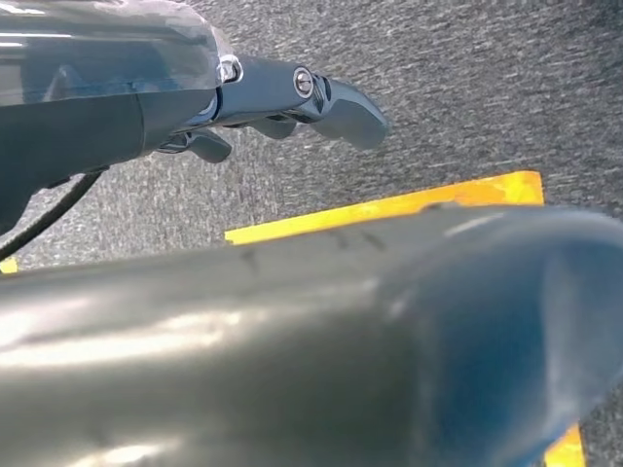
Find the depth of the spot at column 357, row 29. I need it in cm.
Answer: approx. 23.2 cm
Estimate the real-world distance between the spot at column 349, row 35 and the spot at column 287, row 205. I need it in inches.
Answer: approx. 4.0 in
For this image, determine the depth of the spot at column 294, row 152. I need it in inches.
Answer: approx. 9.9 in
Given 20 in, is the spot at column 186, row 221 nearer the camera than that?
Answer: yes
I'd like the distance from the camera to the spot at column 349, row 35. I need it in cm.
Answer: approx. 23.4 cm
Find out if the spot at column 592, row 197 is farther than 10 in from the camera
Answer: no
